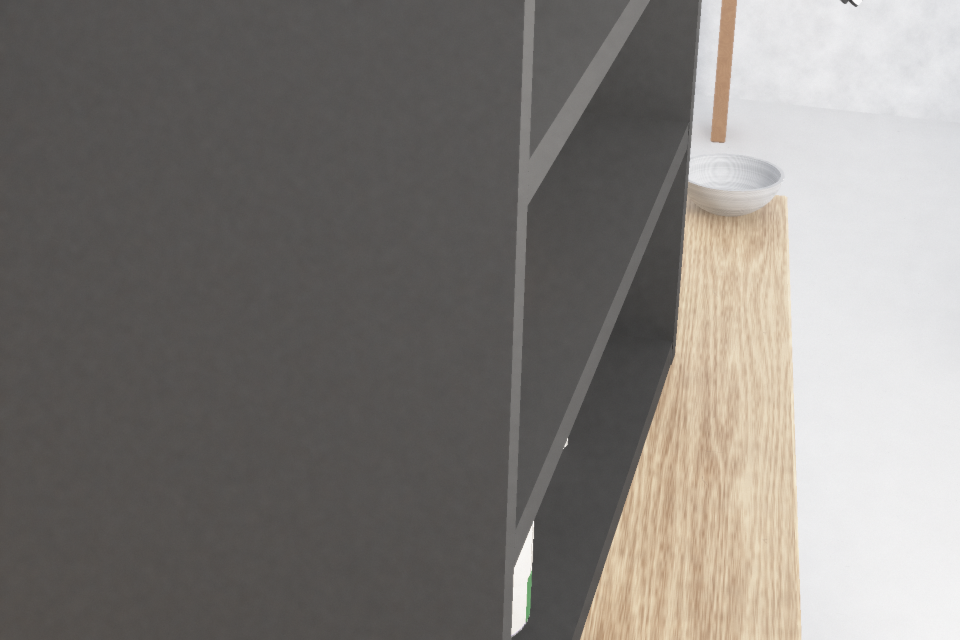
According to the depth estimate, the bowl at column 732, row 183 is 1485 mm from the camera.
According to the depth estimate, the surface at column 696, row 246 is 1390 mm from the camera.
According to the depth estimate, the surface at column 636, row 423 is 1096 mm from the camera.
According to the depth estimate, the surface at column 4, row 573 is 741 mm from the camera.
